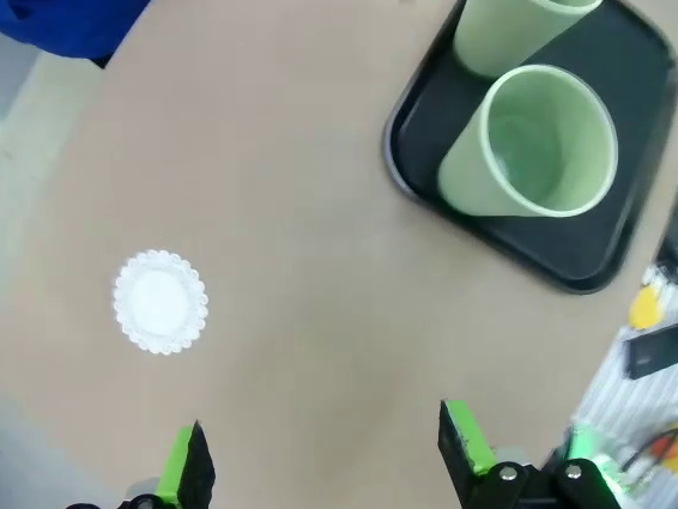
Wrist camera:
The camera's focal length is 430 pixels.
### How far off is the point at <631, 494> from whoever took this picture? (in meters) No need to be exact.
The depth is 0.45 metres.

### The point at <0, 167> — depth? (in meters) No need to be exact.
1.23 metres or so.

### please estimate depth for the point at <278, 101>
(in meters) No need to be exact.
The camera is 0.37 metres from the point at <278, 101>.

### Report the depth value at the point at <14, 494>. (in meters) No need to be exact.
It's roughly 1.25 metres from the lens.

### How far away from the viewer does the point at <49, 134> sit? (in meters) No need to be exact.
Somewhere near 1.23 metres.

